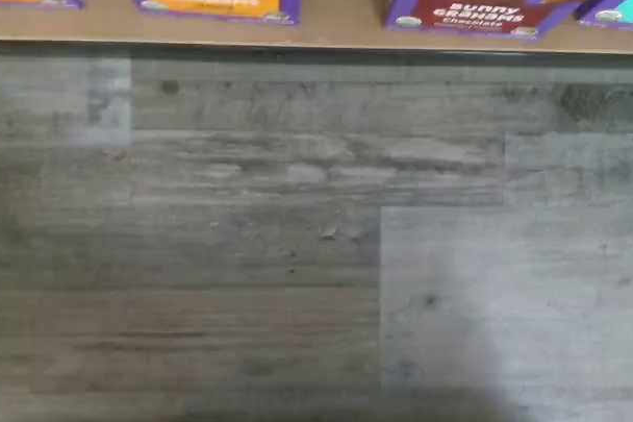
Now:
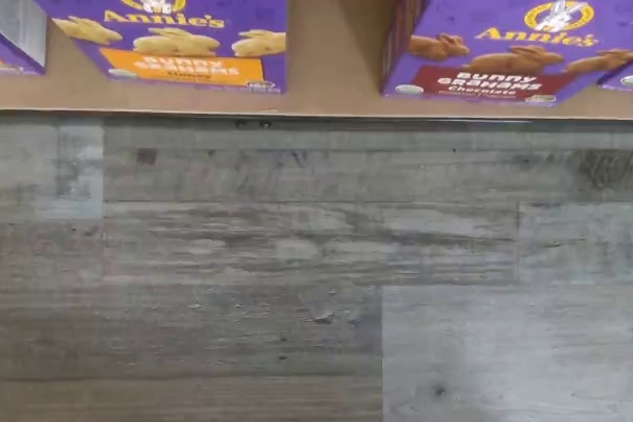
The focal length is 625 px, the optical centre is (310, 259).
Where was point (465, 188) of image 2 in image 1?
[457, 118]
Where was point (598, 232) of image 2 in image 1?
[574, 159]
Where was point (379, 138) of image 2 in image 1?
[380, 72]
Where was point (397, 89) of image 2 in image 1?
[397, 21]
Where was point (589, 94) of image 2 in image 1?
[568, 27]
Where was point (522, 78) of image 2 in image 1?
[506, 9]
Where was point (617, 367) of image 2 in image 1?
[589, 280]
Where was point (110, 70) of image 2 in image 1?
[143, 2]
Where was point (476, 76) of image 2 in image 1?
[467, 7]
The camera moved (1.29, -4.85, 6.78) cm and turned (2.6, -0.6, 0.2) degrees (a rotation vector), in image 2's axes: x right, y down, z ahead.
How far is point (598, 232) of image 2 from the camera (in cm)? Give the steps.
Match in image 1: (574, 159)
Lens distortion: small
Corrected for the turn = (574, 159) rotated by (-2.6, 0.6, -0.2) degrees = (580, 187)
Disparity in y = 187 - 232 = -45 px
Pixels from centre = 187 - 259 = -72 px
Depth = (focal length * move down - pixels from centre * move ahead) / disparity = (625 * (-4.85) - (-72) * 6.78) / (-45) = (-3031.25 - (-488.16)) / (-45) = -2543.09 / (-45) = 56.5 cm
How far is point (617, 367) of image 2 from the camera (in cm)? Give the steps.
Match in image 1: (589, 280)
Lens distortion: small
Corrected for the turn = (589, 280) rotated by (-2.6, 0.6, -0.2) degrees = (598, 308)
Disparity in y = 308 - 367 = -59 px
Pixels from centre = 308 - 259 = 49 px
Depth = (focal length * move down - pixels from centre * move ahead) / disparity = (625 * (-4.85) - 49 * 6.78) / (-59) = (-3031.25 - 332.22) / (-59) = -3363.47 / (-59) = 57.0 cm
